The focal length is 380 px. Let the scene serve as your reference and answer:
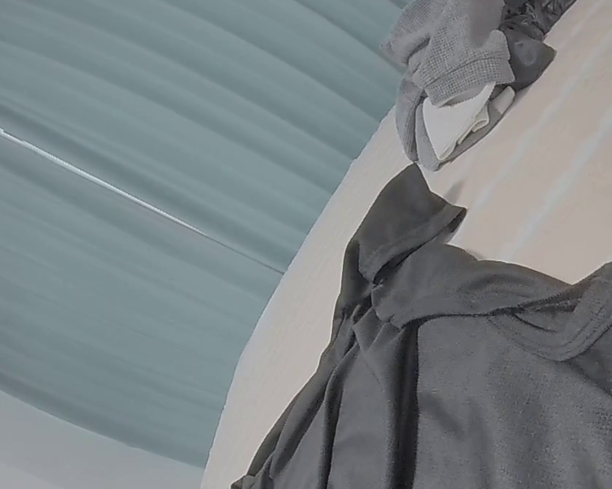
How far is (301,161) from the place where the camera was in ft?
5.42

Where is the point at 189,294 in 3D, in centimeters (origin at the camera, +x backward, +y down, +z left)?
(-191.7, 21.9, 57.1)

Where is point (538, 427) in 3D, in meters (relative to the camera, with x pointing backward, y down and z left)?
(-0.111, 0.067, -0.085)

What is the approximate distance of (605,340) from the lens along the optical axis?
0.272 feet

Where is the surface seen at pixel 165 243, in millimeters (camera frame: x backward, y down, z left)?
(-1829, -25, 644)

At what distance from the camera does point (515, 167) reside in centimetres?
24.8

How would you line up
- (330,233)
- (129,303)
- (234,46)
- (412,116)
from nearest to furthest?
(412,116), (330,233), (234,46), (129,303)

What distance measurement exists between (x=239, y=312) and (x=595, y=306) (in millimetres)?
1919

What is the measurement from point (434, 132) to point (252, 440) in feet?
1.77

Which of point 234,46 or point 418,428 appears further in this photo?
point 234,46

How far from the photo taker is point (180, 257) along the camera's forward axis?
1.85m

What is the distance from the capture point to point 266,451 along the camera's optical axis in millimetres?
409

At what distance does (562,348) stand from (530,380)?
2.5cm

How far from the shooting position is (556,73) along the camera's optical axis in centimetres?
27.4

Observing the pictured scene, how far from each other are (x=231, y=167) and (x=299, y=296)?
999 millimetres

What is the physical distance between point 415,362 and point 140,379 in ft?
7.51

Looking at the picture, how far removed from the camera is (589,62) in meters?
0.23

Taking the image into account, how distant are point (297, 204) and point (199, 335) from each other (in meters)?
0.86

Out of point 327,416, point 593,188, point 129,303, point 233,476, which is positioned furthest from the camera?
point 129,303

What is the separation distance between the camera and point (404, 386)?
21.5 cm

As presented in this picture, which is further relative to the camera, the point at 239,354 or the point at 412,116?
the point at 239,354

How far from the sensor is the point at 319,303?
590mm
